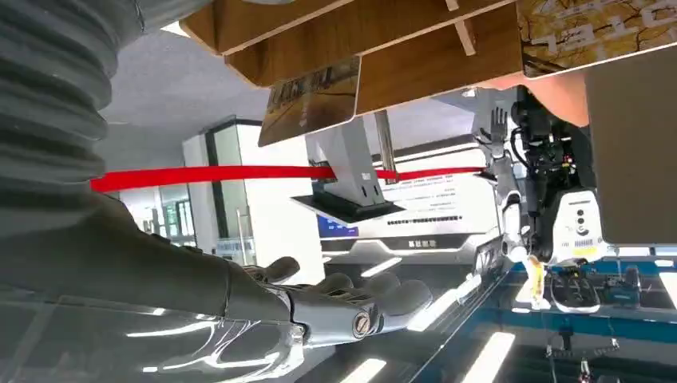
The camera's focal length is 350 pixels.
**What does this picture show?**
It shows an upside-down view of an indoor space with a robotic hand in the foreground, a red strap stretched across, wooden furniture and other robotic equipment.

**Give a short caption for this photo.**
Robot hand in an upside-down room

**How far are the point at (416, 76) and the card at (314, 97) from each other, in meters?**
0.05 metres

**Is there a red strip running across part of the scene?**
Yes, there is.

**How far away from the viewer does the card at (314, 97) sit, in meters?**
0.15 metres

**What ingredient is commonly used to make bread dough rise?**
Yeast

